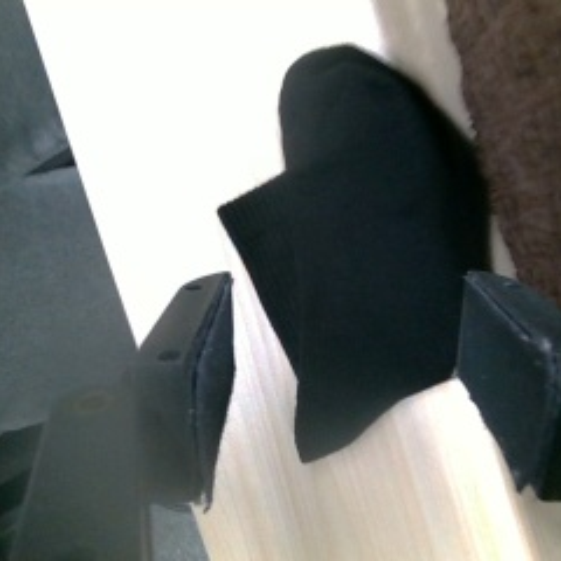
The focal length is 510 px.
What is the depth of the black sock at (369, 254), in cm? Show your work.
Actual size ≈ 14.9 cm
Edges: (304, 58), (415, 390)
Size in the image = √((415 − 304)² + (390 − 58)²) = 350 px
Distance = focal length × actual size ÷ size in the image = 510 × 14.9 ÷ 350 = 21.7 cm
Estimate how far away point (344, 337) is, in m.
0.22
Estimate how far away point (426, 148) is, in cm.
20.5
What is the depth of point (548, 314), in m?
0.08
